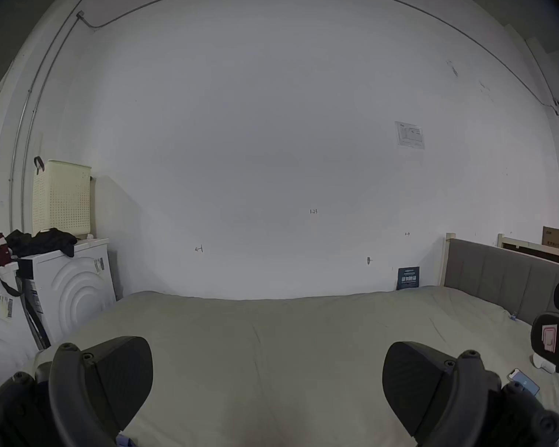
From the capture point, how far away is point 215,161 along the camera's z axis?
3.544 ft

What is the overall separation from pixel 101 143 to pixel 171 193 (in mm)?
746

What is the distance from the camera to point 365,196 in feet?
3.644

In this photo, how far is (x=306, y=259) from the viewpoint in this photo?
110.9cm

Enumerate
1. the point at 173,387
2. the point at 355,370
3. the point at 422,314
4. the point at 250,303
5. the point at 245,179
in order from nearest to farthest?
the point at 173,387, the point at 355,370, the point at 422,314, the point at 250,303, the point at 245,179

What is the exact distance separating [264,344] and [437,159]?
147.8cm

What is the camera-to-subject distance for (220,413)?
0.324m

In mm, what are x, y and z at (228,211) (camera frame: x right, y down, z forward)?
(-272, -66, 1093)

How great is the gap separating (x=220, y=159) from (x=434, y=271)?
1520 millimetres

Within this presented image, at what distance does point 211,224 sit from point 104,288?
0.757 meters

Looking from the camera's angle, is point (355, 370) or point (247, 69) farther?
point (247, 69)

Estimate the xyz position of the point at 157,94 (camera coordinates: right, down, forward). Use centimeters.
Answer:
(-76.6, -86.2, 104.4)

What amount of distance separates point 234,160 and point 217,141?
0.155 metres

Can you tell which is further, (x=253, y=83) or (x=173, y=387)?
(x=253, y=83)

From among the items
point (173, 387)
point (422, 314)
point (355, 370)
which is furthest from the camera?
point (422, 314)

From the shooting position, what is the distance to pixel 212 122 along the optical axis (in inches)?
42.09

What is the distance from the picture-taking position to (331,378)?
45.0 cm

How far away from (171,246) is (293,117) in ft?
3.298

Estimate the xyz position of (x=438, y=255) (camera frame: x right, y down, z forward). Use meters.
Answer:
(1.075, 0.185, 1.136)

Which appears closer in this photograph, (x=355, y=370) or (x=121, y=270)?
(x=355, y=370)

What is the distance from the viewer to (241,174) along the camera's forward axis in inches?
42.83

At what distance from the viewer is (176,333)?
0.650 m

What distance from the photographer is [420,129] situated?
1099 mm
